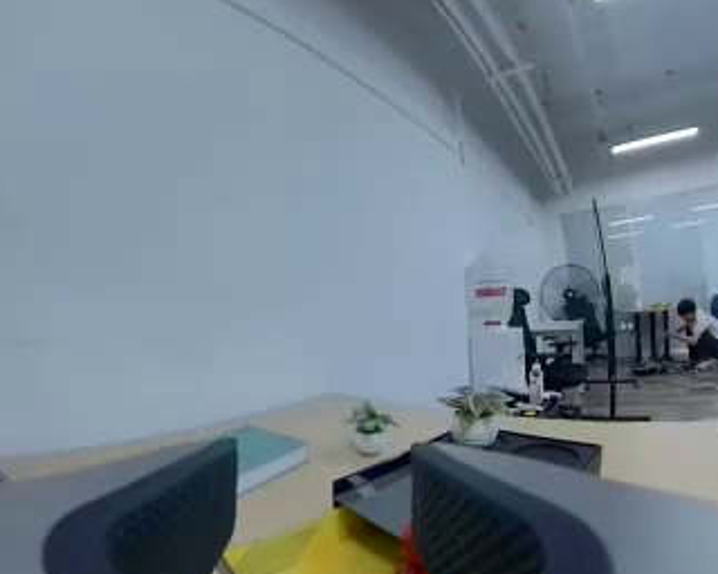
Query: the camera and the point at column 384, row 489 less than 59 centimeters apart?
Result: yes
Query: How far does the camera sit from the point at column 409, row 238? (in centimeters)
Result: 175 centimeters
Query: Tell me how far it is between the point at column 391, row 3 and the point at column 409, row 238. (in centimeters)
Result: 196 centimeters
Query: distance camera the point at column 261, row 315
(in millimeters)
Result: 986 millimeters
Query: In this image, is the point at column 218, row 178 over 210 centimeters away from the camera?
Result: no
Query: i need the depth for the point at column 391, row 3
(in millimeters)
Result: 2128 millimeters
